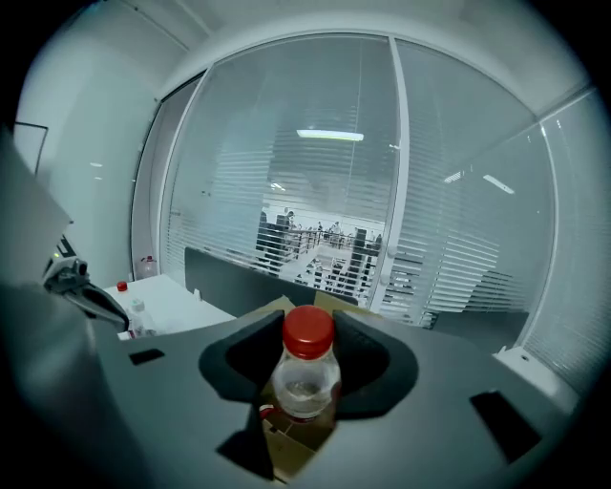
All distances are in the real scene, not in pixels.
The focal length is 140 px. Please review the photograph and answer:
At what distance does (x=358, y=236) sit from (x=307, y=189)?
246mm

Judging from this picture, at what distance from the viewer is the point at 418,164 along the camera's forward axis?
383 mm

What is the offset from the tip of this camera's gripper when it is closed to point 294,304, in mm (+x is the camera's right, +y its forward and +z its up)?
(-37, 375, -173)

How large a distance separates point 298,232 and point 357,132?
1.430 feet

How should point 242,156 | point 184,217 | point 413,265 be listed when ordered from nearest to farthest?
point 413,265 < point 242,156 < point 184,217

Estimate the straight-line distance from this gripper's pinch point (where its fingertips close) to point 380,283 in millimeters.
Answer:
419

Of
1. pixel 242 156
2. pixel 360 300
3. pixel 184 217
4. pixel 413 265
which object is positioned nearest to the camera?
pixel 413 265

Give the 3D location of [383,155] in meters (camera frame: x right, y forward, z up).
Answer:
(0.266, 0.425, 0.296)

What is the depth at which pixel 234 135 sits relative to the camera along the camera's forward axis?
22.15 inches

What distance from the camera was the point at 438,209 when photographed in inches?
14.90

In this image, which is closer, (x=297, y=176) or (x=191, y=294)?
(x=297, y=176)

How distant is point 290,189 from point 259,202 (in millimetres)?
147

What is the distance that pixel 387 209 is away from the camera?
0.438 metres

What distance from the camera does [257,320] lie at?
78 mm

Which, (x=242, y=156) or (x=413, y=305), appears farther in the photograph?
(x=242, y=156)

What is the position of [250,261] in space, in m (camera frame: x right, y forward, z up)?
(-0.246, 0.600, -0.093)

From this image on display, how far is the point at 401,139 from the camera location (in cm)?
37.8

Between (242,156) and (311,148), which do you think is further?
(242,156)

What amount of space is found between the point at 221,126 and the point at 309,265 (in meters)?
0.839

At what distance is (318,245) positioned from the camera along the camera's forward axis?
0.518 m

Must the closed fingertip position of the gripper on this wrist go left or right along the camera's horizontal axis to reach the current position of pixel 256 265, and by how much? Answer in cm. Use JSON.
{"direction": "left", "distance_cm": 20.9}

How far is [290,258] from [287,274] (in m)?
0.067

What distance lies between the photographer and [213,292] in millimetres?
570

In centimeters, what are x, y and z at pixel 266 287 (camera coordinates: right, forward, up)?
(-14.7, 50.3, -17.6)

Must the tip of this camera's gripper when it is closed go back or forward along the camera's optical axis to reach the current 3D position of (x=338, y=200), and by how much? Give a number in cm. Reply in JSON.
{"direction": "forward", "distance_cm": 37.6}

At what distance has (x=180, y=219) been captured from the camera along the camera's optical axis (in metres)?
0.689

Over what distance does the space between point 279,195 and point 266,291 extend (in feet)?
1.212
